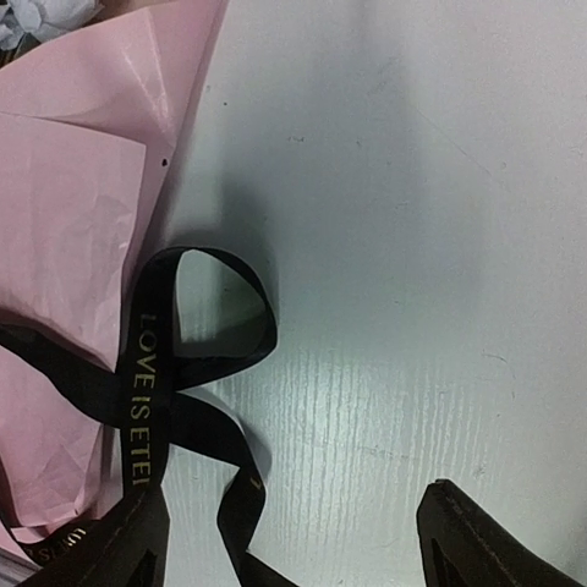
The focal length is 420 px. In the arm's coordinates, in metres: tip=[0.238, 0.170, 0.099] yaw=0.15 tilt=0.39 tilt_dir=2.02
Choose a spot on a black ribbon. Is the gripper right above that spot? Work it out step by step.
Black ribbon: pixel (138, 400)
Going straight down, the gripper lands at: (323, 381)
Gap right in the picture ~ -0.084 m
Gap up in the picture ~ -0.006 m
Picture right, in the arm's axes = (cos(yaw), sin(yaw)) = (cos(0.15), sin(0.15)) = (0.989, 0.149)
Picture up, in the arm's axes = (-sin(yaw), cos(yaw)) = (-0.149, 0.989)
Move = gap right * picture right + gap up * picture up = -0.084 * (0.989, 0.149) + (-0.006) * (-0.149, 0.989) = (-0.082, -0.018) m
Goal = tip + move = (0.238, 0.170) + (-0.082, -0.018) = (0.156, 0.152) m
Distance to move = sqrt((-0.082)**2 + (-0.018)**2) = 0.084 m
Lined up (within 0.02 m)? 0.084 >= 0.02, so no
